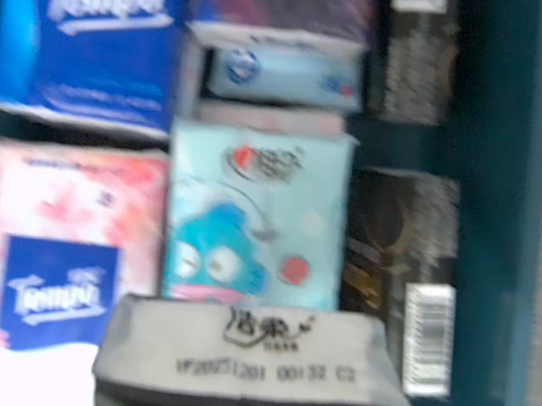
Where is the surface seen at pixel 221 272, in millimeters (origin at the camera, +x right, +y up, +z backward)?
(-14, -17, -158)

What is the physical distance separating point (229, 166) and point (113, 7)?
0.052 m

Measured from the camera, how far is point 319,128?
165 mm

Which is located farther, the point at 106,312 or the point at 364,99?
the point at 364,99

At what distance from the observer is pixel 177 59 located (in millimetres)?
154

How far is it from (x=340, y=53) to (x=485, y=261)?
7.2 centimetres

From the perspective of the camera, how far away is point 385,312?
0.177m

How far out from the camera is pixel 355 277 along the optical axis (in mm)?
185

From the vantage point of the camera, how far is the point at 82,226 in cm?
15.5

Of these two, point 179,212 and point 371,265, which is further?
point 371,265

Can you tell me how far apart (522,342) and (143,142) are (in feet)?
0.394

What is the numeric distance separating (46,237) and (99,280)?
0.061 ft

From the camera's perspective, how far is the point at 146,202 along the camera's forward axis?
6.16 inches

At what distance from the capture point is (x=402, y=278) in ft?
0.566

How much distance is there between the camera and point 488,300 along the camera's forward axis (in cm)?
16.8

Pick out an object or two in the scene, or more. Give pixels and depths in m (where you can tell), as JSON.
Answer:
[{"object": "pink-white packet", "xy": [66, 266], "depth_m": 0.155}, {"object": "black packet", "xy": [243, 394]}, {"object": "light teal packet", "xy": [255, 214], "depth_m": 0.156}]

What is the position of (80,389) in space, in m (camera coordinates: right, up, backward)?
(-0.054, -0.048, -0.159)
